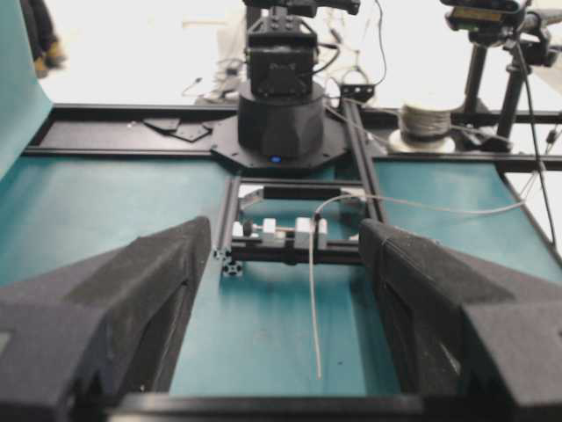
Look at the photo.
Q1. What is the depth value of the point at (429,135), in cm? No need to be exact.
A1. Roughly 77 centimeters

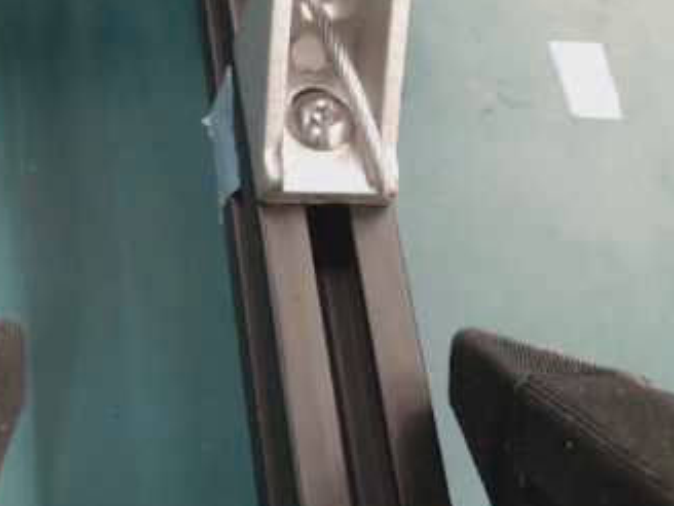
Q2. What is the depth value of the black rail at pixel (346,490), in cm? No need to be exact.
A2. Roughly 16 centimeters

